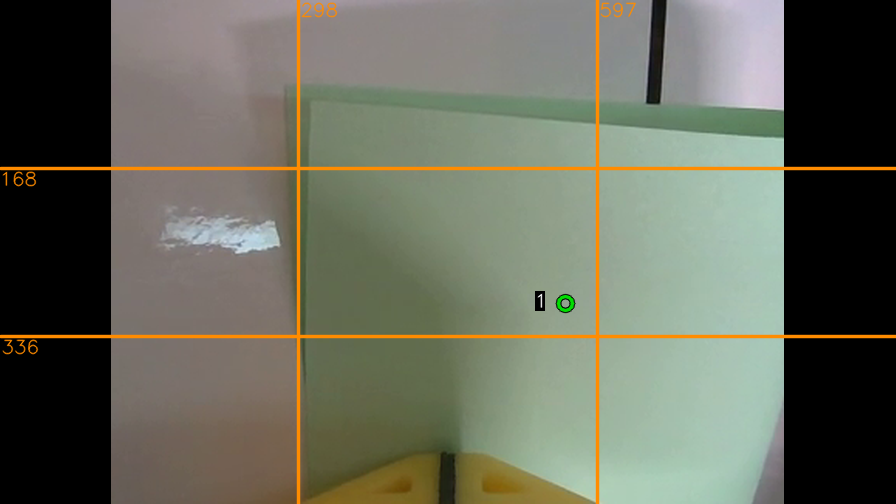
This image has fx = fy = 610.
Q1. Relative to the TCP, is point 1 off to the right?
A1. Yes.

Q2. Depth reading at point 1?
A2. 96 mm.

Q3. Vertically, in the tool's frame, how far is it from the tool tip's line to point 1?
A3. Up 23 mm.

